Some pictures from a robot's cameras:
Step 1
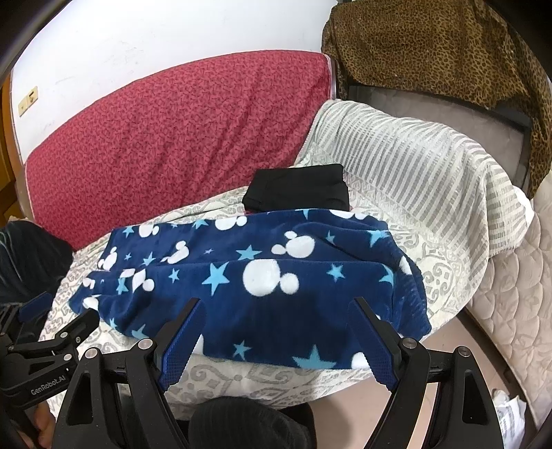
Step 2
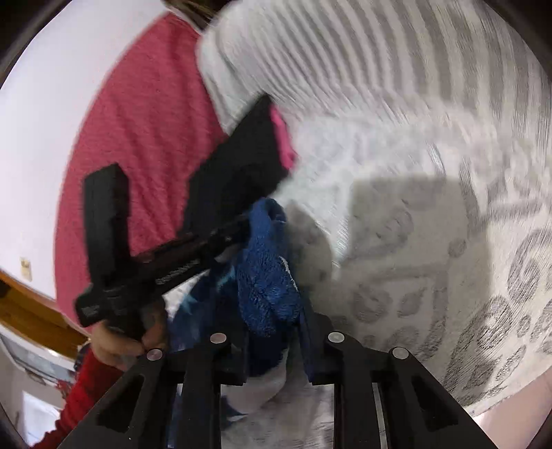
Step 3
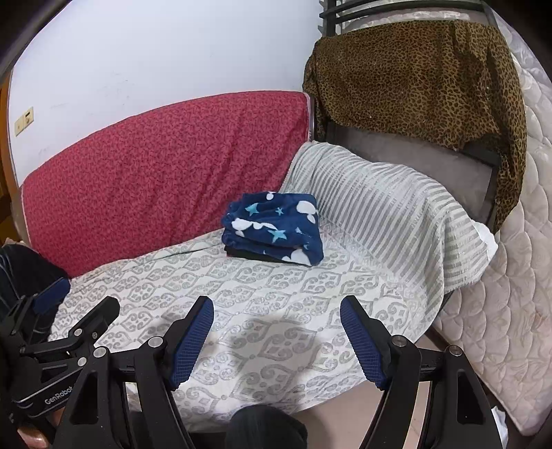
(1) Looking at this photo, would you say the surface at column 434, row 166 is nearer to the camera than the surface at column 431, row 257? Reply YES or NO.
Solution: NO
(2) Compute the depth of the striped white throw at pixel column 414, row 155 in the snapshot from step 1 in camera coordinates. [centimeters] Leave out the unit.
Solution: 41.2
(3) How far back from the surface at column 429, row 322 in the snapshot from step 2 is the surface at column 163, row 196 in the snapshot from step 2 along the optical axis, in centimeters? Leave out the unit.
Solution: 45.8
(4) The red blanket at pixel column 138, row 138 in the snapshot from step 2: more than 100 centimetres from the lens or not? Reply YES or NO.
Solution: NO
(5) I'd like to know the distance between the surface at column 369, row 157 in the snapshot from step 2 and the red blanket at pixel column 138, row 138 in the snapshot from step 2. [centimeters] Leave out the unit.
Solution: 62.0
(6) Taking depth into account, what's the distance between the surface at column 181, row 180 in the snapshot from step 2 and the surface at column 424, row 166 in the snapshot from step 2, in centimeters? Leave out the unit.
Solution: 60.9
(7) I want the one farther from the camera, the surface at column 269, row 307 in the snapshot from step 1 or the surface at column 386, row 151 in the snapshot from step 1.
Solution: surface at column 386, row 151 in the snapshot from step 1
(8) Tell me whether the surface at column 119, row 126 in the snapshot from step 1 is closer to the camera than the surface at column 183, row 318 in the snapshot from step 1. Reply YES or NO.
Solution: NO
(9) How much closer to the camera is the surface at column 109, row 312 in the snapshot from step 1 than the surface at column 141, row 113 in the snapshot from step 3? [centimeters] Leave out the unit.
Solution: 27.7
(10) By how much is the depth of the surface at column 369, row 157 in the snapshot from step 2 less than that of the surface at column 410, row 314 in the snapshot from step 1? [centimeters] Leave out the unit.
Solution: 6.3
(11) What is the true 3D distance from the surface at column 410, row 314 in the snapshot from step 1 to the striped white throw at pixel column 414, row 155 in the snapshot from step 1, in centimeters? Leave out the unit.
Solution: 38.6
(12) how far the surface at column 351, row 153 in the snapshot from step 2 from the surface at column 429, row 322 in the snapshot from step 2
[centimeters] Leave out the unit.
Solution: 19.1
